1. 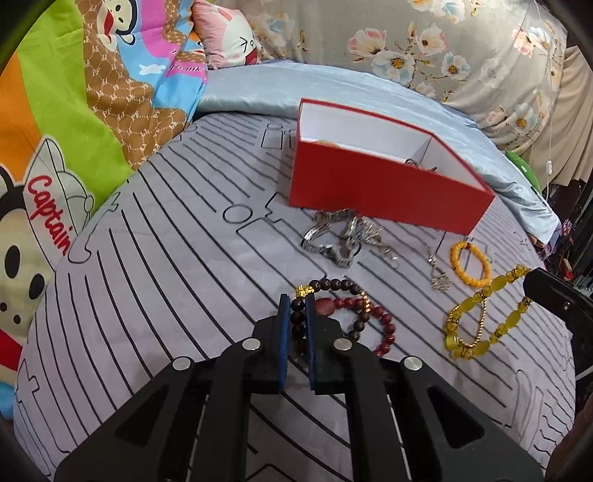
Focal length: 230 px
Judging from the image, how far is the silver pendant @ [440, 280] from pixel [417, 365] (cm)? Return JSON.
{"estimate_cm": 14.5}
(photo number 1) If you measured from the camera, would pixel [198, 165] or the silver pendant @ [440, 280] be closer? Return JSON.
{"estimate": "silver pendant @ [440, 280]"}
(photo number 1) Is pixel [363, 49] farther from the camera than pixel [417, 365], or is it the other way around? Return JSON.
{"estimate": "pixel [363, 49]"}
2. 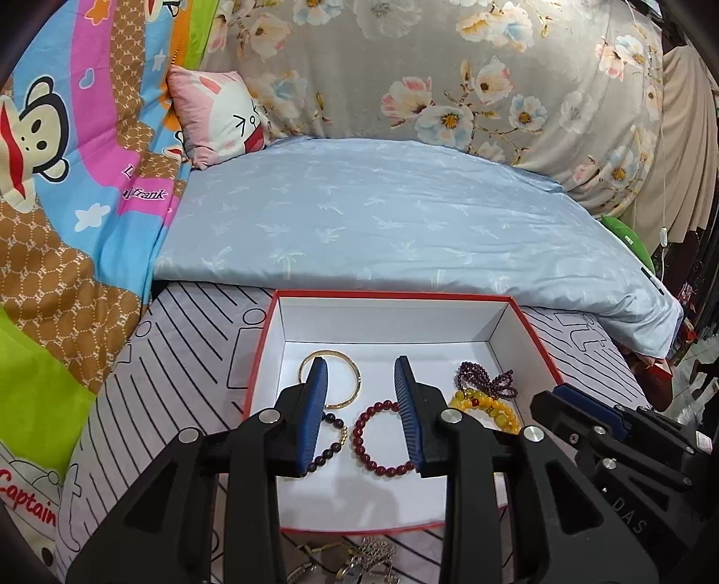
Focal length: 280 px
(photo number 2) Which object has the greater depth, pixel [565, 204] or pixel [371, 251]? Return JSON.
{"estimate": "pixel [565, 204]"}
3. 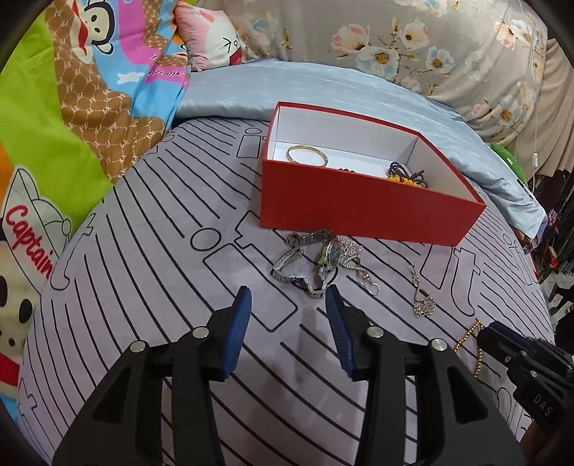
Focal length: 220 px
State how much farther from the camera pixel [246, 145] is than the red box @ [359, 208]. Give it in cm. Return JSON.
{"estimate_cm": 12.3}
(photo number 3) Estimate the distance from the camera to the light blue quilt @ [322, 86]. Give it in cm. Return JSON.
{"estimate_cm": 52.8}
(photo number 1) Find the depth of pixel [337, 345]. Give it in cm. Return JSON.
{"estimate_cm": 7.6}
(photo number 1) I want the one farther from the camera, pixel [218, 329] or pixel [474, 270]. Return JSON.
{"estimate": "pixel [474, 270]"}
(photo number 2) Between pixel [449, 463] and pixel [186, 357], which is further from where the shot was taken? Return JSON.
{"estimate": "pixel [186, 357]"}
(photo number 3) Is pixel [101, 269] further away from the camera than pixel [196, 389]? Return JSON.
{"estimate": true}
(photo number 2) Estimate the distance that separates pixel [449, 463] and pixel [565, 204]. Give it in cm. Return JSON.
{"estimate_cm": 108.1}
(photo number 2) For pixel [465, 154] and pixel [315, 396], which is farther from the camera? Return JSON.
{"estimate": "pixel [465, 154]"}
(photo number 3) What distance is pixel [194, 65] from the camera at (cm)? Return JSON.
{"estimate_cm": 59.1}
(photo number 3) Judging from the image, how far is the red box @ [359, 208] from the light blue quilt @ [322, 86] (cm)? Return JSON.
{"estimate_cm": 53.9}
